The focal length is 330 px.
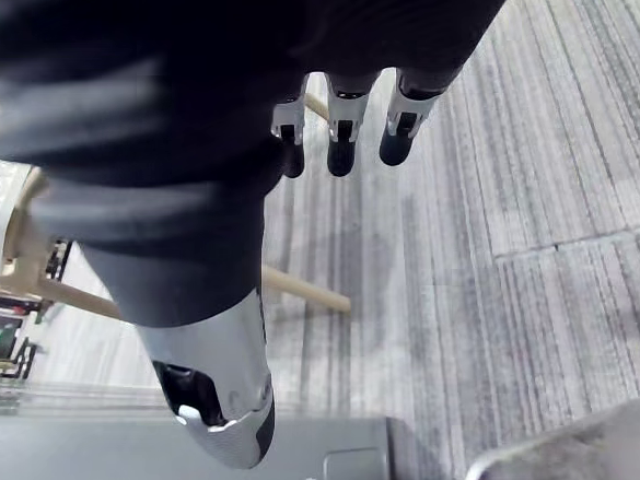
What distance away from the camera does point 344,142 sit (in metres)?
0.154

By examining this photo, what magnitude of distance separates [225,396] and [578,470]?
33.5 cm

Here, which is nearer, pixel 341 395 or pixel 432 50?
pixel 432 50

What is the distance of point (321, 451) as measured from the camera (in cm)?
32.0

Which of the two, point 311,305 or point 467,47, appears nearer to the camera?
point 467,47

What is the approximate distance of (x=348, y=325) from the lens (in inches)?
19.64

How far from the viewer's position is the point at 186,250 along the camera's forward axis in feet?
0.160

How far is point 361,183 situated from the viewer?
0.590 meters

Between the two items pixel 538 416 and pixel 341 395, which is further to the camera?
pixel 341 395

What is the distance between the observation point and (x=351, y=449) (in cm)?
34.9

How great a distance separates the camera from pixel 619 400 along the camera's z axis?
0.861 ft

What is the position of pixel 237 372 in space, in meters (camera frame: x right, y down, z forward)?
(-0.016, 0.026, 0.062)

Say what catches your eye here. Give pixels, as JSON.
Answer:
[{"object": "pale wooden stool", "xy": [302, 288]}]

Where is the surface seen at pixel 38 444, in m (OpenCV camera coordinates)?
(-0.172, 0.126, 0.188)

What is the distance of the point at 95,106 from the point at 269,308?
64.1 centimetres

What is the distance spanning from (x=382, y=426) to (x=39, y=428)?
33.9 centimetres

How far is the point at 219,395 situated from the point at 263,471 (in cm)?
26.8

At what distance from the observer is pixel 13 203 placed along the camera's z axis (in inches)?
10.48
